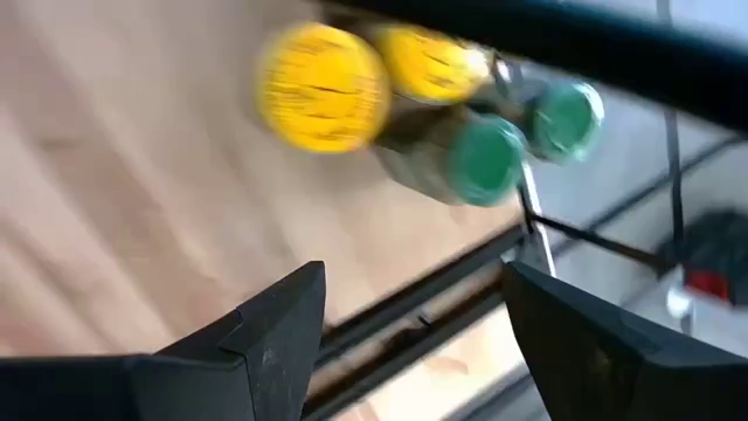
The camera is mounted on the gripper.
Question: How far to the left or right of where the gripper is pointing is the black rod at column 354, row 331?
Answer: My estimate is 0.034 m left.

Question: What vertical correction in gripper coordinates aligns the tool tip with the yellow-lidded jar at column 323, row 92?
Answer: The TCP, moving up or down in the tool frame to center on the yellow-lidded jar at column 323, row 92, needs to go 0.048 m up.

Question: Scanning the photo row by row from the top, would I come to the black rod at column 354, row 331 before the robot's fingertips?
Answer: No.

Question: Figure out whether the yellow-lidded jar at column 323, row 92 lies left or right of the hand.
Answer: Easy: left.

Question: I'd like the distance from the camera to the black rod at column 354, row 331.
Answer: Roughly 0.333 m from the viewpoint.

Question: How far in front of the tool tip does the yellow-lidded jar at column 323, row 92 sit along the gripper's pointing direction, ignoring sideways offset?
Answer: 0.058 m along the approach axis.

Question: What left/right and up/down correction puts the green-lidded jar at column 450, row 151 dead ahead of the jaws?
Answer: The offset is 0.022 m right and 0.021 m up.

